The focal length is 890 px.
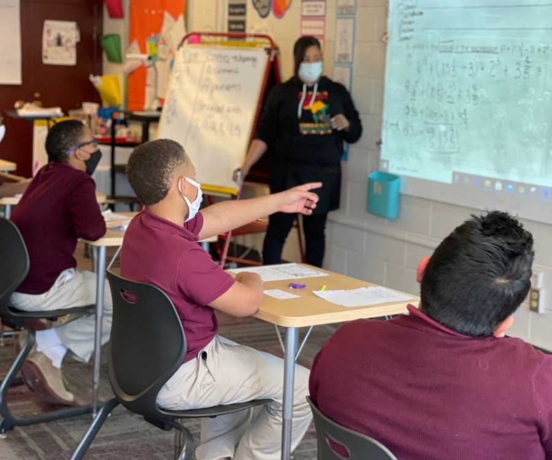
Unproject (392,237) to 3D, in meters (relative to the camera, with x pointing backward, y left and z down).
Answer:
(-5.01, -0.66, 0.04)

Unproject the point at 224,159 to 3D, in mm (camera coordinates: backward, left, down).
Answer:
(-5754, 336, -459)

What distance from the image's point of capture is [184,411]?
8.07 feet

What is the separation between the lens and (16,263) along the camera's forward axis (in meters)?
3.25

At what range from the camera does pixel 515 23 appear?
414cm

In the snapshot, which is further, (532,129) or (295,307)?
(532,129)

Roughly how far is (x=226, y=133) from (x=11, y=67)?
10.4 feet

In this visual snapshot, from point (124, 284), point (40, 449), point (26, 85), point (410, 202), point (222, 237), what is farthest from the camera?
point (26, 85)

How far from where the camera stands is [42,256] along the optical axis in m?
3.46

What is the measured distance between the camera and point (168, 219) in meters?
2.51

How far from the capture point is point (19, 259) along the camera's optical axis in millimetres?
3238

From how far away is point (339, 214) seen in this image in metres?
5.45

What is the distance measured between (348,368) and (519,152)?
281 centimetres

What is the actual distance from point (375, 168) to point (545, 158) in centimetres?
127

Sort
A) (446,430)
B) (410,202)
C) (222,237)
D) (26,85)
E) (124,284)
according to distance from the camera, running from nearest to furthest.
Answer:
(446,430) < (124,284) < (410,202) < (222,237) < (26,85)

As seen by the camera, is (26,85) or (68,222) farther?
(26,85)

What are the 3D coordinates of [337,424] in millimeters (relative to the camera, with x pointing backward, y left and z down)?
(-1570, -108, 345)

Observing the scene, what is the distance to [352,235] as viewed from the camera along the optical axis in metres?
5.36

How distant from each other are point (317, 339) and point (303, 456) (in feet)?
4.99

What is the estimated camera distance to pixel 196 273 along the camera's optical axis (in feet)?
7.73

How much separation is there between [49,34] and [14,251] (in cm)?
550

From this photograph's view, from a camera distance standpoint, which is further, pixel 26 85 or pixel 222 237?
pixel 26 85

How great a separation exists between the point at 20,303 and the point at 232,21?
348 centimetres
